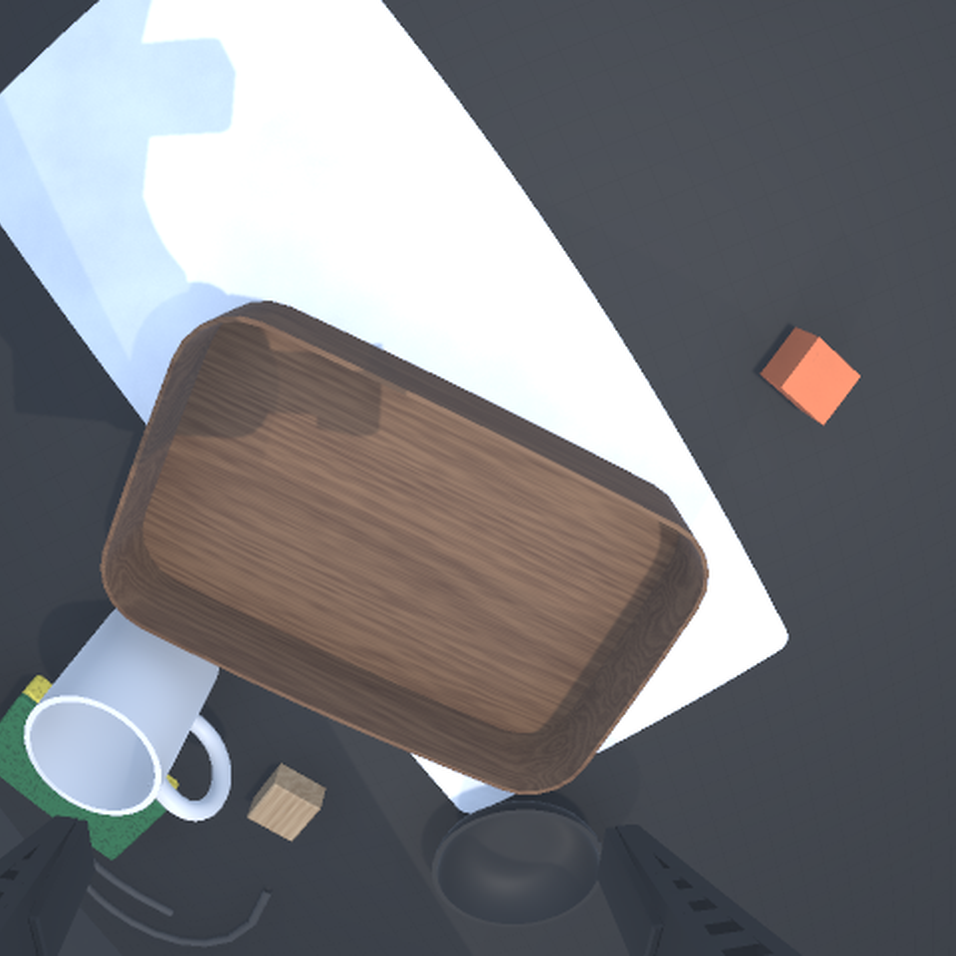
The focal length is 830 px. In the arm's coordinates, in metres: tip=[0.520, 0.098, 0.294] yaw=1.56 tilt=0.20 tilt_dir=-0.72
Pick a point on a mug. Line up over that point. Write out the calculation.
Mug: pixel (108, 749)
Going straight down, the gripper lands at: (427, 430)
Offset right in the picture ≈ -0.150 m
Offset up in the picture ≈ -0.160 m
Picture right, in the arm's axes = (cos(yaw), sin(yaw)) = (cos(1.56), sin(1.56)) = (0.011, 1.000)
Picture up, in the arm's axes = (-sin(yaw), cos(yaw)) = (-1.000, 0.011)
Move = offset right × picture right + offset up × picture up = -0.150 × (0.011, 1.000) + (-0.160) × (-1.000, 0.011) = (0.158, -0.152) m
Goal = tip + move = (0.520, 0.098) + (0.158, -0.152) = (0.678, -0.054) m
Length of the move = √(0.158² + (-0.152)²) = 0.219 m
Lined up already (within 0.02 m)? 0.219 ≥ 0.02, so no
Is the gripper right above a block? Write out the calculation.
Block: pixel (811, 375)
Going straight down, the gripper lands at: (427, 430)
Offset right in the picture ≈ 0.167 m
Offset up in the picture ≈ 0.043 m
Picture right, in the arm's axes = (cos(yaw), sin(yaw)) = (cos(1.56), sin(1.56)) = (0.011, 1.000)
Picture up, in the arm's axes = (-sin(yaw), cos(yaw)) = (-1.000, 0.011)
Move = offset right × picture right + offset up × picture up = 0.167 × (0.011, 1.000) + 0.043 × (-1.000, 0.011) = (-0.041, 0.167) m
Goal = tip + move = (0.520, 0.098) + (-0.041, 0.167) = (0.479, 0.265) m
Length of the move = √((-0.041)² + 0.167²) = 0.172 m
Lined up (within 0.02 m)? 0.172 ≥ 0.02, so no
